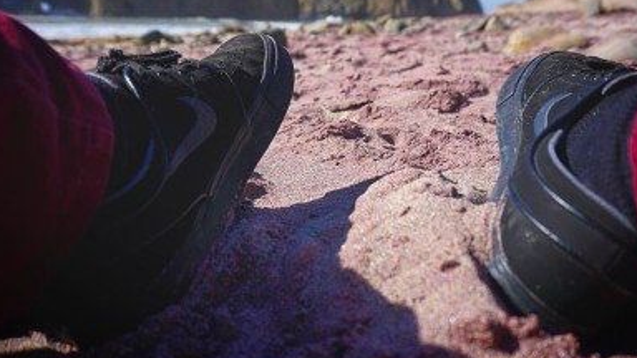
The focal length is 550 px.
How long does the black shoe at 166,179 measure from end to end? No need to be exact. 276mm.
